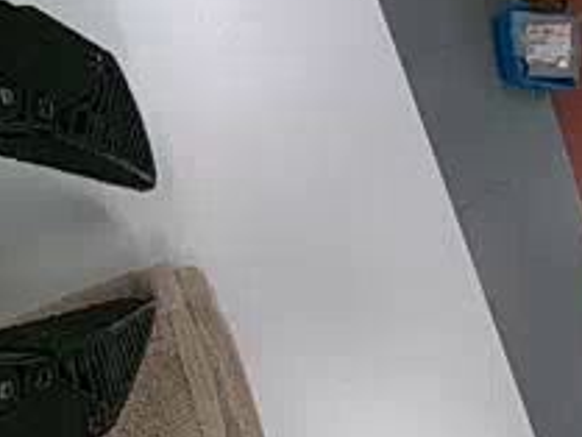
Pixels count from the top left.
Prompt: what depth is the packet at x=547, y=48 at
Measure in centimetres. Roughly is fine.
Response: 168 centimetres

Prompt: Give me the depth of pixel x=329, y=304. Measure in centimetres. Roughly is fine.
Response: 27 centimetres

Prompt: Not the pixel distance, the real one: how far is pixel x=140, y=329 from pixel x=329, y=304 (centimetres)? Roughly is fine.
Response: 11 centimetres

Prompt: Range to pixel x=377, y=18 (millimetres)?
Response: 304 millimetres

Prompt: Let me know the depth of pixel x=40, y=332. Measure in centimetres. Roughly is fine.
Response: 16 centimetres

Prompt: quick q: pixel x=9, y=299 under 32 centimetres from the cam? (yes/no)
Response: yes

